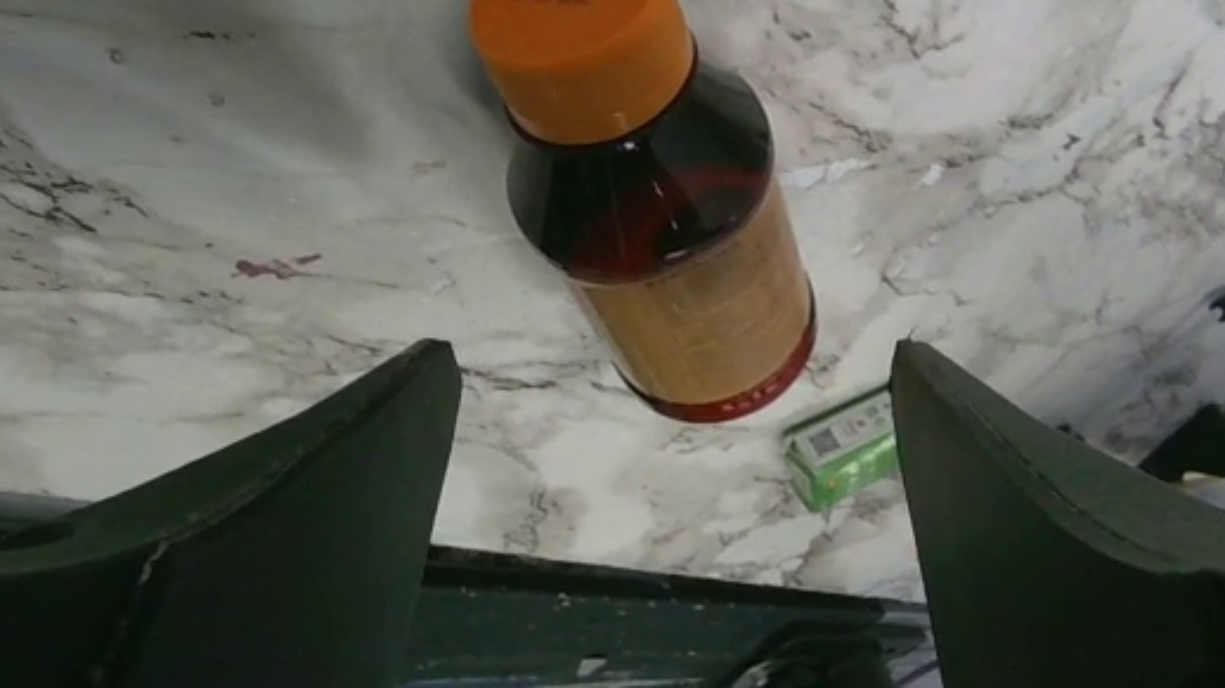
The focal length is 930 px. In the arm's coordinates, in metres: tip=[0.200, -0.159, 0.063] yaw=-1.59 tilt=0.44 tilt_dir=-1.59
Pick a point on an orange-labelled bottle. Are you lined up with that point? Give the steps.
Orange-labelled bottle: pixel (642, 183)
Where the gripper would land: (651, 310)
Gap right in the image ≈ 0.002 m
Gap up in the image ≈ 0.024 m
Image right, in the arm's axes = (cos(yaw), sin(yaw)) = (cos(-1.59), sin(-1.59)) = (-0.019, -1.000)
Image up, in the arm's axes = (-sin(yaw), cos(yaw)) = (1.000, -0.019)
Move = gap right × image right + gap up × image up = 0.002 × (-0.019, -1.000) + 0.024 × (1.000, -0.019) = (0.024, -0.002) m
Goal = tip + move = (0.200, -0.159) + (0.024, -0.002) = (0.224, -0.161) m
Length of the move = √(0.024² + (-0.002)²) = 0.024 m
Lined up (within 0.02 m)? 0.024 ≥ 0.02, so no
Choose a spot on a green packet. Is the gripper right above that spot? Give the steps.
Green packet: pixel (843, 448)
Where the gripper would land: (651, 310)
Gap right in the image ≈ 0.070 m
Gap up in the image ≈ -0.157 m
Image right, in the arm's axes = (cos(yaw), sin(yaw)) = (cos(-1.59), sin(-1.59)) = (-0.019, -1.000)
Image up, in the arm's axes = (-sin(yaw), cos(yaw)) = (1.000, -0.019)
Move = gap right × image right + gap up × image up = 0.070 × (-0.019, -1.000) + (-0.157) × (1.000, -0.019) = (-0.158, -0.067) m
Goal = tip + move = (0.200, -0.159) + (-0.158, -0.067) = (0.042, -0.226) m
Length of the move = √((-0.158)² + (-0.067)²) = 0.172 m
Lined up (within 0.02 m)? 0.172 ≥ 0.02, so no
